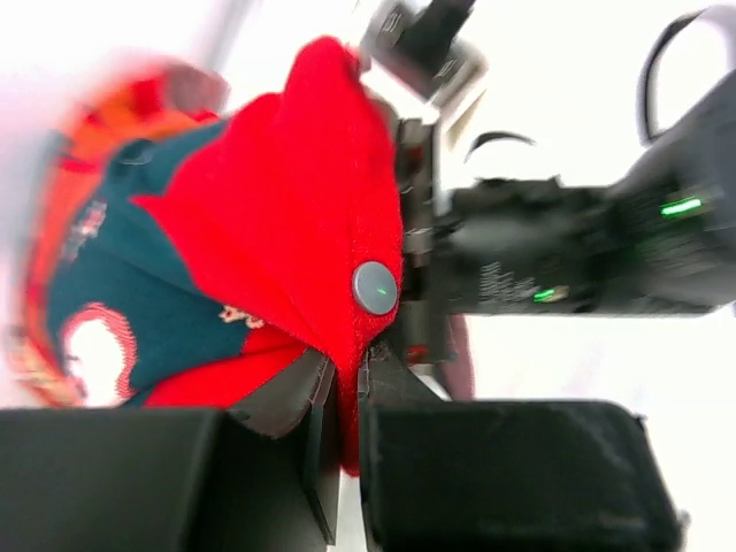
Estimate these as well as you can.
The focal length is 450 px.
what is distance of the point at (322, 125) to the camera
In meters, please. Looks like 0.149 meters.
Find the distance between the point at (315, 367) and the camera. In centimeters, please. The camera is 10.3 centimeters from the point at (315, 367).
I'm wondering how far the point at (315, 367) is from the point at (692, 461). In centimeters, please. That's roughly 44.4 centimeters.
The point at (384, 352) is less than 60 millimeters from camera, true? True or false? False
